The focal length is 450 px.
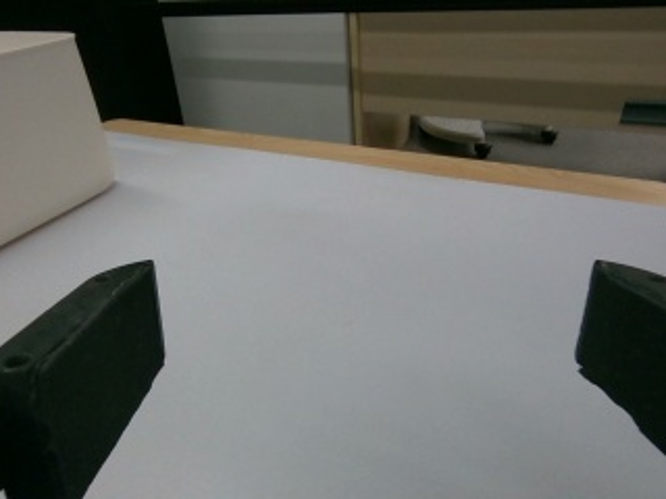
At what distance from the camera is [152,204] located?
436 millimetres

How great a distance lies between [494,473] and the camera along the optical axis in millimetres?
198

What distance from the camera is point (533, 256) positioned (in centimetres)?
32.7

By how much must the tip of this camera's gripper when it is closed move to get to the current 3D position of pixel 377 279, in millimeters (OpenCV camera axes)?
(24, 15, 204)

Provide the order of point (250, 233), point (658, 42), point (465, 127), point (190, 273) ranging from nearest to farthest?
point (190, 273), point (250, 233), point (658, 42), point (465, 127)

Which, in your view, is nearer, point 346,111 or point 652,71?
point 652,71

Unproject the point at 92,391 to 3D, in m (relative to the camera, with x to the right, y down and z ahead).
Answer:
(-0.037, 0.022, 0.069)

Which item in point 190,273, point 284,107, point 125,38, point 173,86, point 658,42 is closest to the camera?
point 190,273

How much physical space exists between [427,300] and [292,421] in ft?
0.392

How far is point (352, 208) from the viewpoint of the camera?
40.4cm

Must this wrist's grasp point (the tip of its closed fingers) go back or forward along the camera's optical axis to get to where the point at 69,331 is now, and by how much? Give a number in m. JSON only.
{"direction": "back", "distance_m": 0.047}

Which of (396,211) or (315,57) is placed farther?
(315,57)

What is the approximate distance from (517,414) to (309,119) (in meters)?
1.555

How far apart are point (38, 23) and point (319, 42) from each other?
0.800 meters

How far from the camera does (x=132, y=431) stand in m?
0.227

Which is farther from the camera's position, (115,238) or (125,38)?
(125,38)

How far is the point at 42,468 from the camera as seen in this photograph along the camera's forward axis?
0.060 meters

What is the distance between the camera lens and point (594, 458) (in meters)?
0.200

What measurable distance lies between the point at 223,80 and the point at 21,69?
56.92 inches

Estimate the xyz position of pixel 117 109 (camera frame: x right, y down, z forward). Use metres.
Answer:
(-0.681, -0.445, 1.416)

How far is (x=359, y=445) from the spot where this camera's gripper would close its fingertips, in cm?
13.3

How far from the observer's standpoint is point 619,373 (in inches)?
3.27

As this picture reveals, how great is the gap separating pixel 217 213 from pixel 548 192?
29.7 centimetres

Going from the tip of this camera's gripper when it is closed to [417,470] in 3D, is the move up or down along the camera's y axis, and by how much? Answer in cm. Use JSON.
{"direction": "down", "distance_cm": 9.2}

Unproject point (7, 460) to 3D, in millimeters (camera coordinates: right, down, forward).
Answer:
(-44, 28, 60)

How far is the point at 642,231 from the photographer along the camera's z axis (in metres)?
0.342
